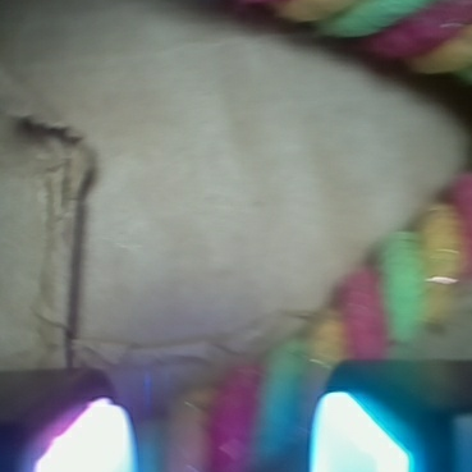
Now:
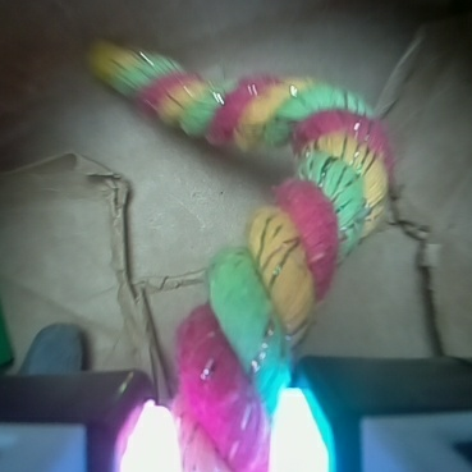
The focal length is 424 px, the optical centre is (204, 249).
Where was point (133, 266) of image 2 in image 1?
[77, 317]
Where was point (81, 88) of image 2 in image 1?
out of view
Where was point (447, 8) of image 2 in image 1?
out of view
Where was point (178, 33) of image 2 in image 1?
out of view
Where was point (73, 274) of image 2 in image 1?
out of view
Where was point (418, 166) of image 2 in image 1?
out of view
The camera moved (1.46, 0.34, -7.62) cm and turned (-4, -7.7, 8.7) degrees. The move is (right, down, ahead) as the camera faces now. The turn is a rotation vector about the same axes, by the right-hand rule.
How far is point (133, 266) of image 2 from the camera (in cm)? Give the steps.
In image 1: (77, 317)
Lens distortion: small
With the camera's turn undone = (77, 317) rotated by (4, 7.7, -8.7) degrees = (147, 299)
Shift in y = 299 - 266 = 33 px
Pixels from centre = 299 - 249 = 50 px
Depth = (focal length * move down - pixels from centre * move ahead) / shift = (424 * 0.34 - 50 * (-7.62)) / 33 = (144.16 - (-381)) / 33 = 525.16 / 33 = 15.9 cm
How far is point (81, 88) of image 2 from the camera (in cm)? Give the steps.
In image 1: out of view, so can't triangulate
Estimated depth: about 15.7 cm
